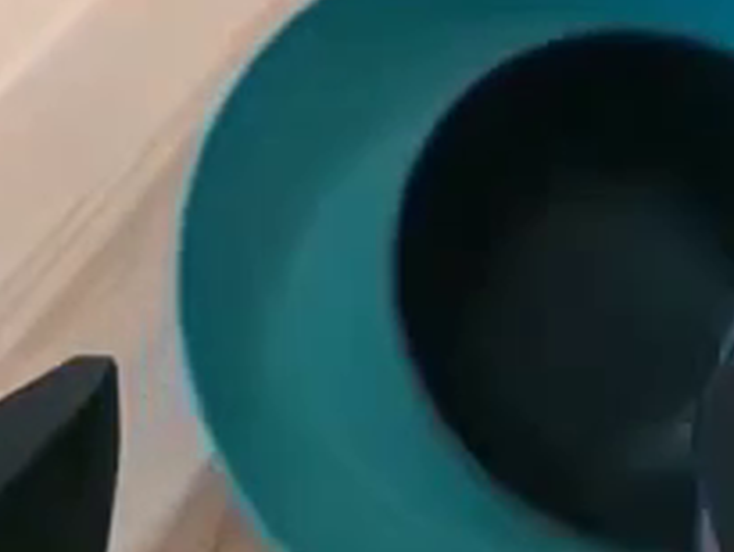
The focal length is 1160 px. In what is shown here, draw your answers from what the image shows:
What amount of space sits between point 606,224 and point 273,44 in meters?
0.124

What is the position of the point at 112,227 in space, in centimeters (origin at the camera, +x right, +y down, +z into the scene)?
(-8.6, -1.7, 39.0)

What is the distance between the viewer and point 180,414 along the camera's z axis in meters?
0.376

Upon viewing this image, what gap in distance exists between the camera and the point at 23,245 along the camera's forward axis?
0.384 metres

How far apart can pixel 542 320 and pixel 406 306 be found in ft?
0.231

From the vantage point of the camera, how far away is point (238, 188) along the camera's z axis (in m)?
0.379

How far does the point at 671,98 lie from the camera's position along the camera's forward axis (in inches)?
14.00

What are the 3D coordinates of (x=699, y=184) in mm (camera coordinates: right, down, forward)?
(106, -29, 371)

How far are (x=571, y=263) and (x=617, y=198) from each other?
2.6 centimetres

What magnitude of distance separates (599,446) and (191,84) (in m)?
0.186

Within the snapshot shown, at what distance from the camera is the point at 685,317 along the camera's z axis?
0.376 m

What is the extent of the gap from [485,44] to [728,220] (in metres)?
0.106

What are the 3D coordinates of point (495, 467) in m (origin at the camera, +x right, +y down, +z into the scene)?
(0.035, 0.052, 0.320)

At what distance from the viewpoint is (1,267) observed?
382 mm

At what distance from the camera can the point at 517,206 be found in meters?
0.366

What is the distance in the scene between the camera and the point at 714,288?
1.234ft

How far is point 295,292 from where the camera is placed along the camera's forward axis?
0.385 metres
